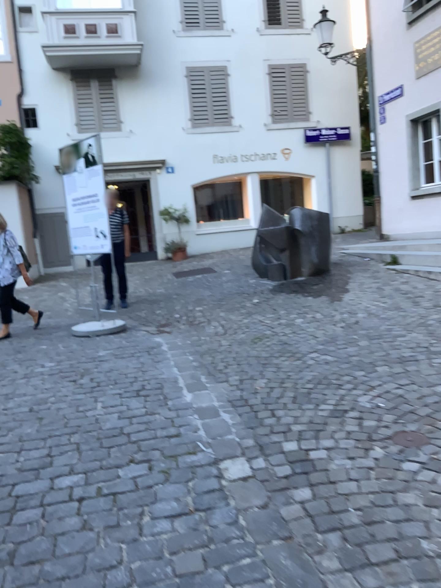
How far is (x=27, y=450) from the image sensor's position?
2848 mm

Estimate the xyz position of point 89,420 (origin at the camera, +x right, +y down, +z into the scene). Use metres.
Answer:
(-0.84, 0.86, 3.20)

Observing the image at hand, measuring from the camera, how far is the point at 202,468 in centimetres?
250

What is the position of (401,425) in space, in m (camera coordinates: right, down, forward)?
(0.99, 0.75, 2.69)

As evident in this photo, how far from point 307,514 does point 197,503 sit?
490mm

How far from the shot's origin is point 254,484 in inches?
90.6

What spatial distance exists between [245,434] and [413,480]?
3.17 ft

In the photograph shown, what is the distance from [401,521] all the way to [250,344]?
2.84 metres

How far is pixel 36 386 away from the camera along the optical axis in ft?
13.1

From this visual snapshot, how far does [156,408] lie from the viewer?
3320 millimetres

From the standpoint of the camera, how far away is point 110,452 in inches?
108

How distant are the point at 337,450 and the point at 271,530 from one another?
69 cm

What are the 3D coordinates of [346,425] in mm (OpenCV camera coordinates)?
(715, 772, 2771)

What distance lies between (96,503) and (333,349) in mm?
2533

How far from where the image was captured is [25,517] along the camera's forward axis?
2217 mm

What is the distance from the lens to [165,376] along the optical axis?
4.00m

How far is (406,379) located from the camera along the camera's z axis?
10.9ft
